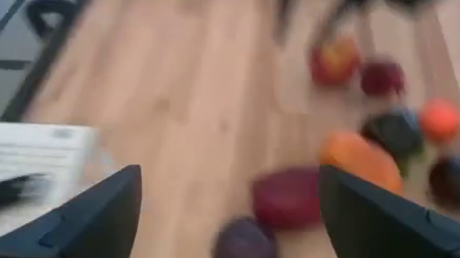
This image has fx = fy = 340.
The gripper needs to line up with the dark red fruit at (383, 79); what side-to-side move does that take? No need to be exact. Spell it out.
Right by twenty centimetres.
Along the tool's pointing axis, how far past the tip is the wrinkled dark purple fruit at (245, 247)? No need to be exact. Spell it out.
Fifteen centimetres.
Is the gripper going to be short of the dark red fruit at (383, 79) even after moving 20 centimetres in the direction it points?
Yes.
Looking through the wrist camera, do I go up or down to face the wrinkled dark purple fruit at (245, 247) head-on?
Down.
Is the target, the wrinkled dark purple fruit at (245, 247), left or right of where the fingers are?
Right.
